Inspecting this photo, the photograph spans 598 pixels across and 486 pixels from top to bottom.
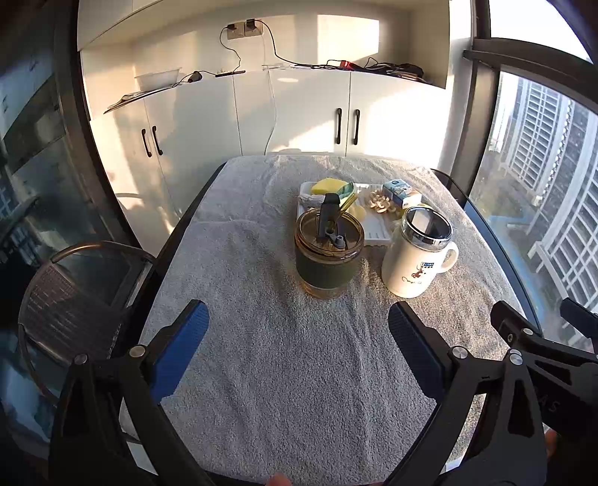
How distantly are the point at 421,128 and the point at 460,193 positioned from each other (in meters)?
0.286

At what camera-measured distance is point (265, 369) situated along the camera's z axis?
0.255 metres

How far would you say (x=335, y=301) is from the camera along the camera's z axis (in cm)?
32.9

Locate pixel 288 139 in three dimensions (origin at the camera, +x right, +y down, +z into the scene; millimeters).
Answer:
(-29, -349, 756)

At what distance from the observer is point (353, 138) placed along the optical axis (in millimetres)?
739

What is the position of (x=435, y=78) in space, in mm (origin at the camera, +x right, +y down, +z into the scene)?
(532, -615, 600)

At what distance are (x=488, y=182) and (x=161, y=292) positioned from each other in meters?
1.130

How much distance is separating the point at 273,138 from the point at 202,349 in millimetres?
702

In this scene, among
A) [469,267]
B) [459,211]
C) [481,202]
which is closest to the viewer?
[469,267]

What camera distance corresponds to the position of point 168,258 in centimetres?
40.0

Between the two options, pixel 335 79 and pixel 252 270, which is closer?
pixel 252 270

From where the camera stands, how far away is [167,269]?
38.1 centimetres

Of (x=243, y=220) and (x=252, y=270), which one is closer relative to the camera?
(x=252, y=270)

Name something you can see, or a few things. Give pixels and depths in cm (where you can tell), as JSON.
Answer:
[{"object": "white lidded mug", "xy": [417, 254], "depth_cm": 27.0}, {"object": "small blue-and-white carton", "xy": [400, 191], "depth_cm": 43.0}, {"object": "wicker chair", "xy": [71, 299]}]

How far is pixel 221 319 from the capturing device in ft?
1.004

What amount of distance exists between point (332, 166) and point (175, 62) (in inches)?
40.18

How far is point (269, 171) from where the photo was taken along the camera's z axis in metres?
0.632

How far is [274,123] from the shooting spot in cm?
71.8
